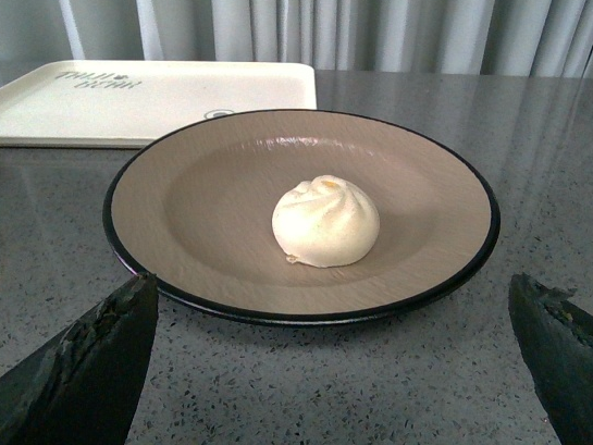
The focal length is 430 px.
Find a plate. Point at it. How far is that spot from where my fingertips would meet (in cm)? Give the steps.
Where the fingertips would meet: pixel (322, 286), depth: about 10.0 cm
Plate: pixel (190, 205), depth: about 27.9 cm
Ahead = object depth - fingertip depth = 27.9 - 10.0 = 17.9 cm
Right of the fingertips: about -7.1 cm
Down from the fingertips: about -1.2 cm
Straight-line distance = sqrt(ahead^2 + right^2 + down^2) = sqrt(17.9^2 + (-7.1)^2 + (-1.2)^2) = 19.3 cm
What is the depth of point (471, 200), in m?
0.247
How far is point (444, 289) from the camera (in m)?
0.185
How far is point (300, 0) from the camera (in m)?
0.609
